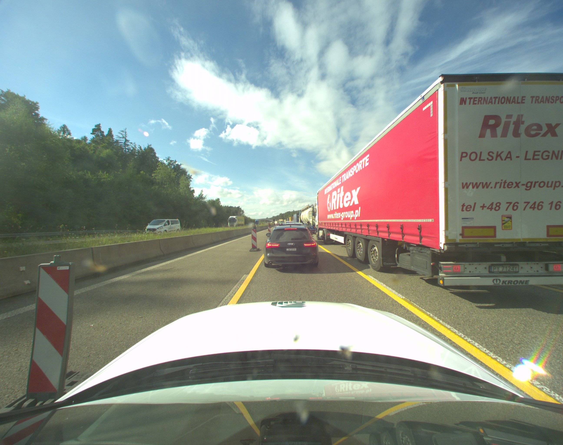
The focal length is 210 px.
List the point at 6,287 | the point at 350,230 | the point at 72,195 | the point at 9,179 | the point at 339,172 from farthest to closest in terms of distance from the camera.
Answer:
1. the point at 72,195
2. the point at 9,179
3. the point at 339,172
4. the point at 350,230
5. the point at 6,287

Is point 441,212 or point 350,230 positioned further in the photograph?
point 350,230

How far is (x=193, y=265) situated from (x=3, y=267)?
4.24 meters

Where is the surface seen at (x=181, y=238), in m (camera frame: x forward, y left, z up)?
(12.39, 6.12, -0.97)

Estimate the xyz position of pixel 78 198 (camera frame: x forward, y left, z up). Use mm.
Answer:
(29469, 28927, 3208)

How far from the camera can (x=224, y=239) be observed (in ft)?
66.0

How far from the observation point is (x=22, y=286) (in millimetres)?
4803

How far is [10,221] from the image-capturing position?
21937 mm

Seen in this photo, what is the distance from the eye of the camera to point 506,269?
3.72 metres

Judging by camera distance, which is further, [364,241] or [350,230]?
[350,230]

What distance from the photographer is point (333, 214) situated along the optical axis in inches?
452

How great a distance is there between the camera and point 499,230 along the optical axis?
339cm

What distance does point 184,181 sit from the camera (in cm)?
5780

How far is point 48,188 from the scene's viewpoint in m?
22.1

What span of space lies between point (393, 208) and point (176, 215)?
55.5m

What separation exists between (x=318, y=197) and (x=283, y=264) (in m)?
11.1

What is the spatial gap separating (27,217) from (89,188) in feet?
39.2

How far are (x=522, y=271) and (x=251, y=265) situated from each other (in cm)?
671

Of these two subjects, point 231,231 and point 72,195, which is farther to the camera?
point 72,195

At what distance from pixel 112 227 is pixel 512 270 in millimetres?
43729

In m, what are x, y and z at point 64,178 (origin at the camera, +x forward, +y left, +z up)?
(26.03, 27.35, 5.15)

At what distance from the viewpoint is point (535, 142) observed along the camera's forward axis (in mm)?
3431

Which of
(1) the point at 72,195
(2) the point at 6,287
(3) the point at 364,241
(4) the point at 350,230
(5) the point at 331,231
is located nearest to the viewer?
(2) the point at 6,287
